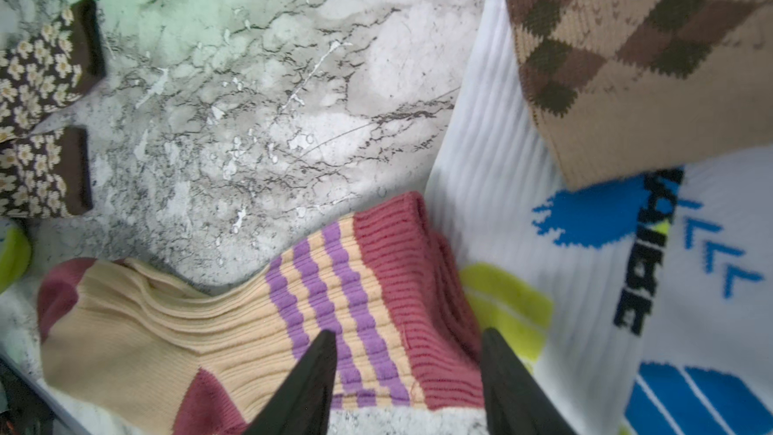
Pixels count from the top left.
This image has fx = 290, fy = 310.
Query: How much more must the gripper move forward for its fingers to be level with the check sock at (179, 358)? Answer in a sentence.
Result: The remaining forward travel before the fingers are even with the check sock at (179, 358) is 6.8 centimeters.
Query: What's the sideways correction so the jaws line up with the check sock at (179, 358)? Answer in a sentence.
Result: The sideways correction needed to align the end effector with the check sock at (179, 358) is 16.1 centimeters to the left.
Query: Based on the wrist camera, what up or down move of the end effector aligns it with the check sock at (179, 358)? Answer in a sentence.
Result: Aligning the fingers with the check sock at (179, 358), as seen in the wrist camera, takes a vertical move of 10.7 centimeters down.
